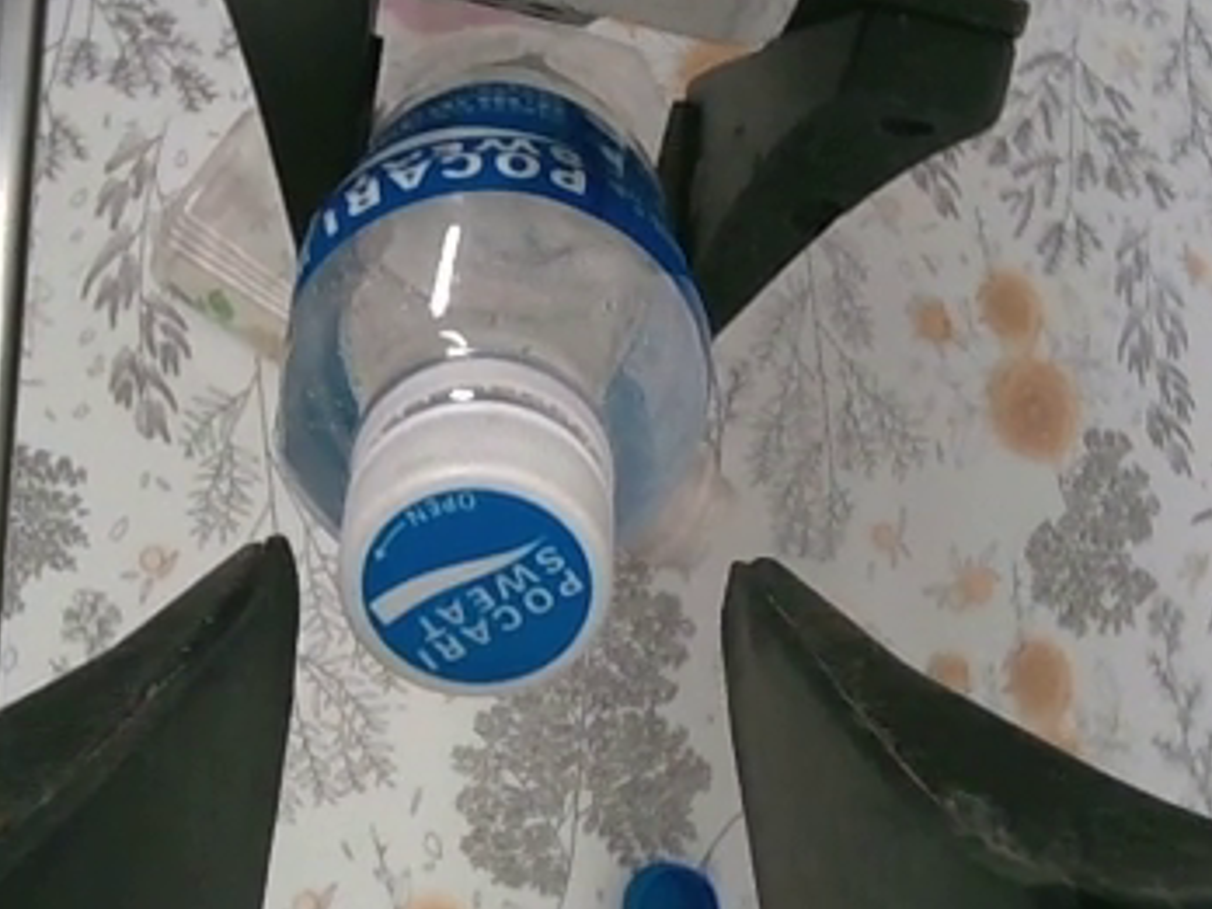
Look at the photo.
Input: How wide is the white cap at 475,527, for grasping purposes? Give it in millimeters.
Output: 29
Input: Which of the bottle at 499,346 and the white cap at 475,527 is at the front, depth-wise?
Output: white cap
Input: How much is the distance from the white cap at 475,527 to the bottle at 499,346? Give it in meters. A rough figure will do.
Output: 0.03
